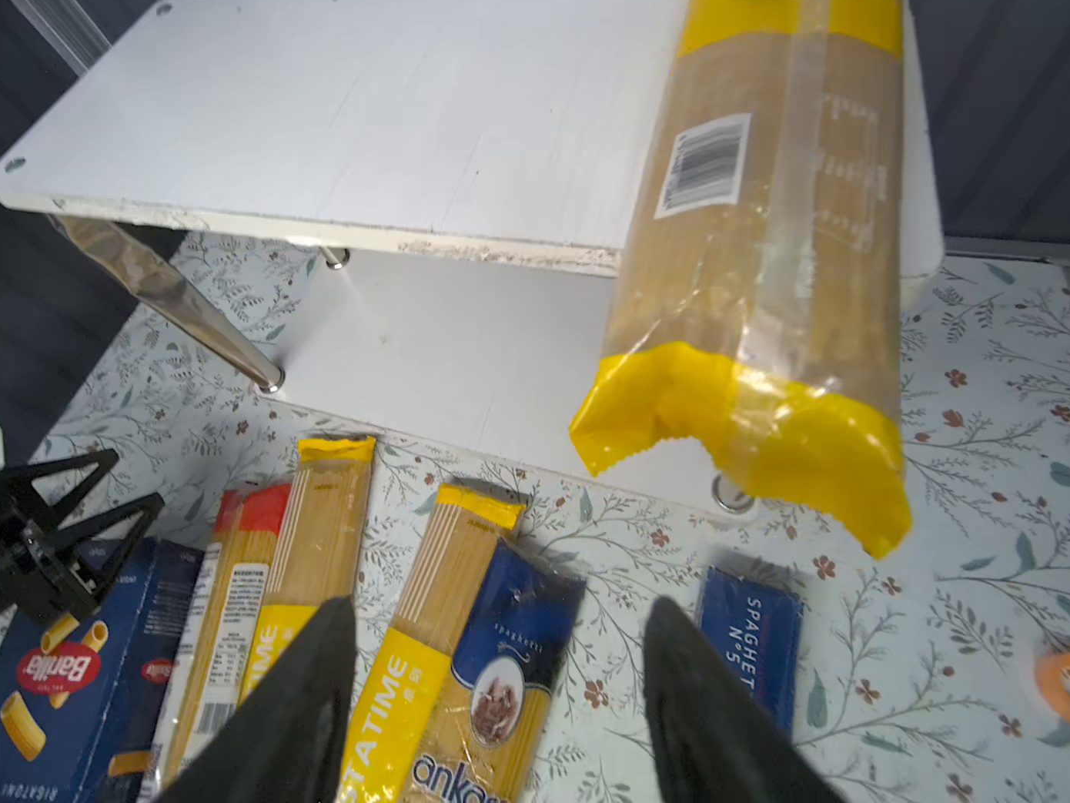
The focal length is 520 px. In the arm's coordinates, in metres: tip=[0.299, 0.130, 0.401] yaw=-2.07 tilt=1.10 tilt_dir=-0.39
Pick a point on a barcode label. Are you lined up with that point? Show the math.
Barcode label: at (707, 166)
Spot straight below the gripper: (597, 702)
Offset right in the image ≈ 0.066 m
Offset up in the image ≈ 0.116 m
Image right, in the arm's axes = (cos(yaw), sin(yaw)) = (cos(-2.07), sin(-2.07)) = (-0.479, -0.878)
Image up, in the arm's axes = (-sin(yaw), cos(yaw)) = (0.878, -0.479)
Move = offset right × image right + offset up × image up = 0.066 × (-0.479, -0.878) + 0.116 × (0.878, -0.479) = (0.070, -0.114) m
New position = tip + move = (0.299, 0.130) + (0.070, -0.114) = (0.369, 0.016) m
Length of the move = √(0.070² + (-0.114)²) = 0.134 m
Lined up (within 0.02 m)? 0.134 ≥ 0.02, so no
